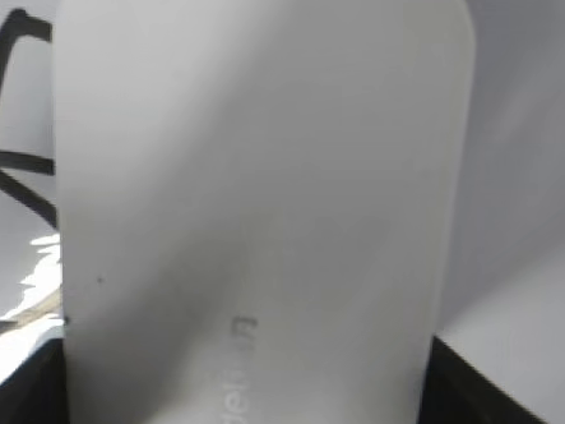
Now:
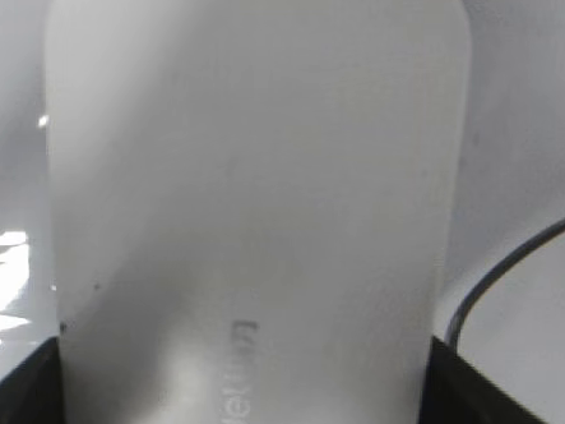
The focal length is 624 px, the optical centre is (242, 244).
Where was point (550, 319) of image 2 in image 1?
out of view
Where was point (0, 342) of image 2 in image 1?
hidden
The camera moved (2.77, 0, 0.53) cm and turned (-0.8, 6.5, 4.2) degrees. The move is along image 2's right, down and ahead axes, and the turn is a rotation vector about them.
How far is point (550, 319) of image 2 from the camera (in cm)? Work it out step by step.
In image 1: out of view, so can't triangulate
Depth ~ 15.6 cm
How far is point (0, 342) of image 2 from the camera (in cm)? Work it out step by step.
In image 1: hidden, so can't triangulate
Depth ~ 14.7 cm
